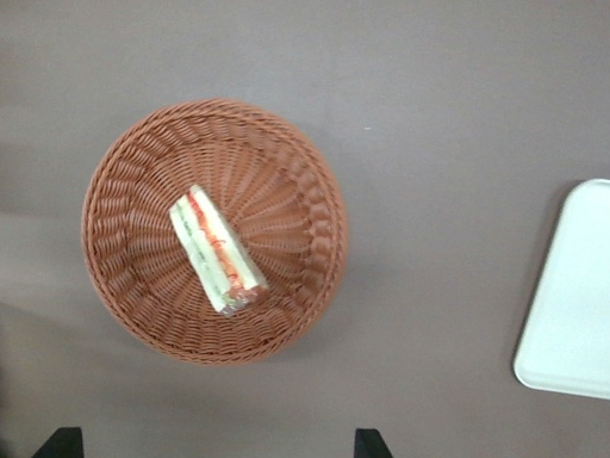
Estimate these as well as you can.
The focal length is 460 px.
> Which edge of the photo, right or left, is the round reddish-brown wicker basket near x=122, y=292 farther from?
right
> To move the round reddish-brown wicker basket near x=122, y=292 toward the frame edge it is already nearest, should the wrist yaw right or left?
right
